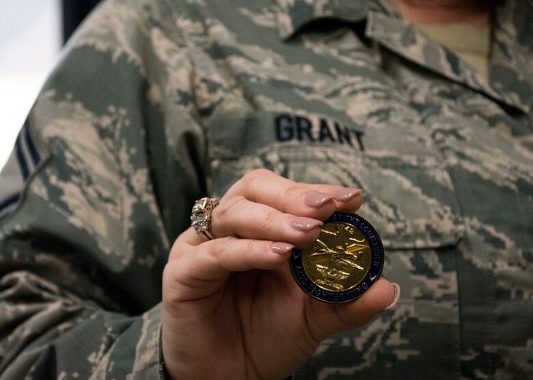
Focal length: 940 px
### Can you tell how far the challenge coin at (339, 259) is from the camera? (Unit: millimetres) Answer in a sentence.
In camera coordinates, the challenge coin at (339, 259) has a depth of 431 mm.

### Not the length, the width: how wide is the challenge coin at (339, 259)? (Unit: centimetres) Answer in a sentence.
For the challenge coin at (339, 259), the width is 4.3 cm.

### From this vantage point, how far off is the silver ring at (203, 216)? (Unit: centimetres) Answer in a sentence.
The z-distance from the camera to the silver ring at (203, 216) is 44.0 cm.

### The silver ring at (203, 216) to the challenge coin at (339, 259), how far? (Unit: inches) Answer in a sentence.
The estimated distance from the challenge coin at (339, 259) to the silver ring at (203, 216) is 2.6 in.

